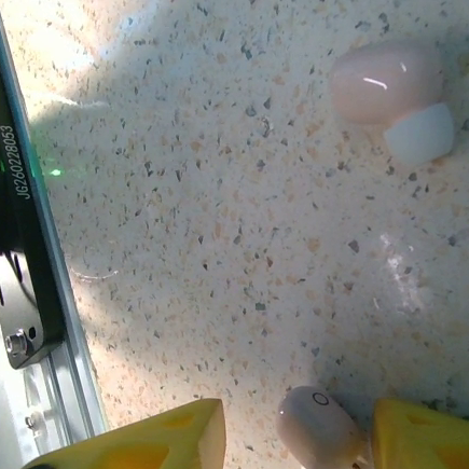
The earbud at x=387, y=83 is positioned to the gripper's right.
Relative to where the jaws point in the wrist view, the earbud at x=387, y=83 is 7 cm up.
